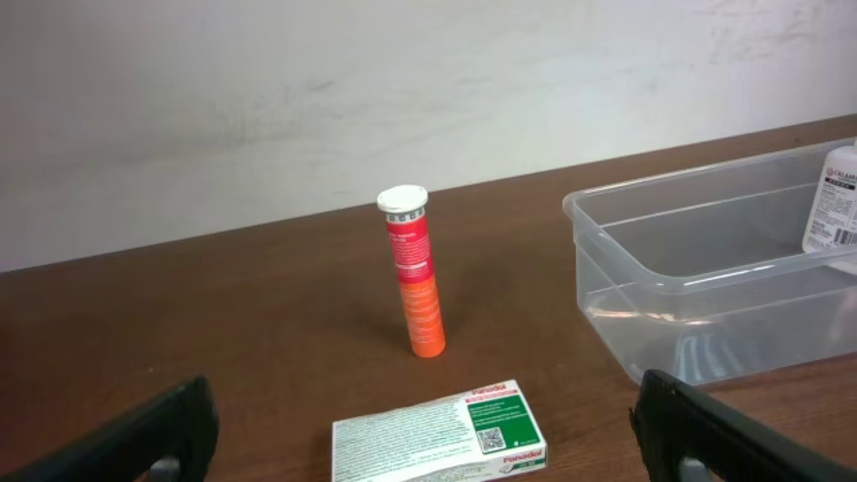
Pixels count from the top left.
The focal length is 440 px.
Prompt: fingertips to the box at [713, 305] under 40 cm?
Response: Yes.

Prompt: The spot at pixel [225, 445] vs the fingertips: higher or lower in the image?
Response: Lower.

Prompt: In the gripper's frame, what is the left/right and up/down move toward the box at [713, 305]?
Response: Right: 16.0 cm and down: 6.7 cm.

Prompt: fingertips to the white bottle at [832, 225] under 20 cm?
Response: No.

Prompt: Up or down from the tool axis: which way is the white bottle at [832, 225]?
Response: Down.

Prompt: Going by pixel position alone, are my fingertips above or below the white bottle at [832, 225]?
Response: Below.

